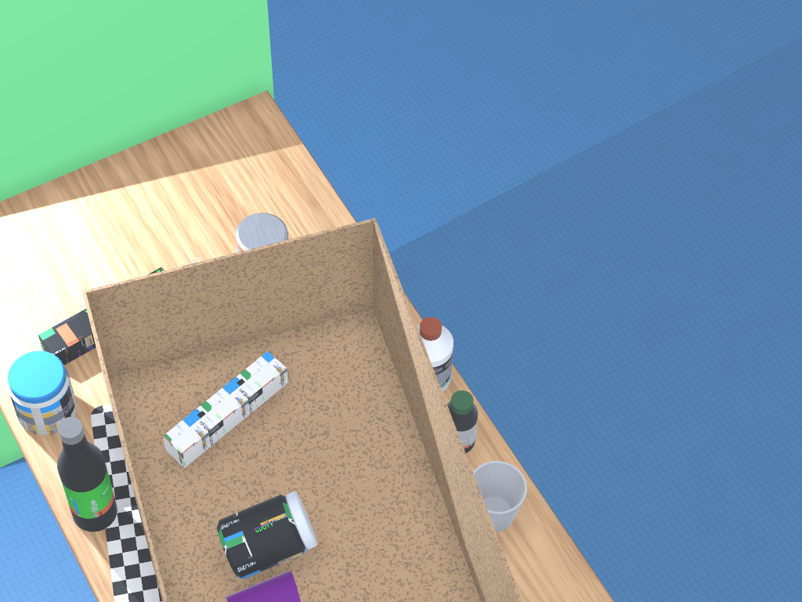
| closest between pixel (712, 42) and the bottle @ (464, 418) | the bottle @ (464, 418) |
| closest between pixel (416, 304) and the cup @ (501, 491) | the cup @ (501, 491) |
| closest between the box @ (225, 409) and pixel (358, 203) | the box @ (225, 409) |
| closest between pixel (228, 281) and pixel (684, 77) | pixel (228, 281) |
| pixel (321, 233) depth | 2.33m |
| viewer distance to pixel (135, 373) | 2.46m |
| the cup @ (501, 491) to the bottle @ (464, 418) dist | 0.11m |
